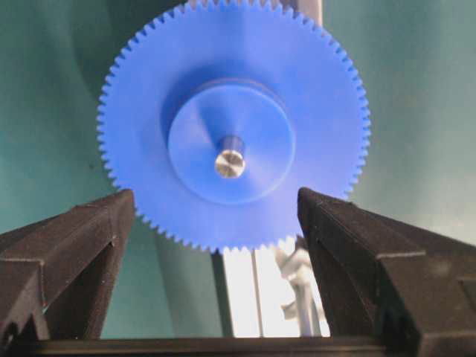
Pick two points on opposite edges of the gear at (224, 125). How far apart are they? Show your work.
Real span ≈ 12.4 cm
Edge pixels: (99, 125), (369, 125)
Span in pixels = 369 − 99 = 270 px
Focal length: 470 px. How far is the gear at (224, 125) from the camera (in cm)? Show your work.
Distance from the camera = focal length × real span ÷ span in pixels = 470 × 12.4 ÷ 270 = 21.6 cm
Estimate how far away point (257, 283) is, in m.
0.281
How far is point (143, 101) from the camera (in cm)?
21.2
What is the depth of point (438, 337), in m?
0.082
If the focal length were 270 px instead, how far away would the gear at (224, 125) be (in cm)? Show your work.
Distance from the camera = focal length × real span ÷ span in pixels = 270 × 12.4 ÷ 270 = 12.4 cm
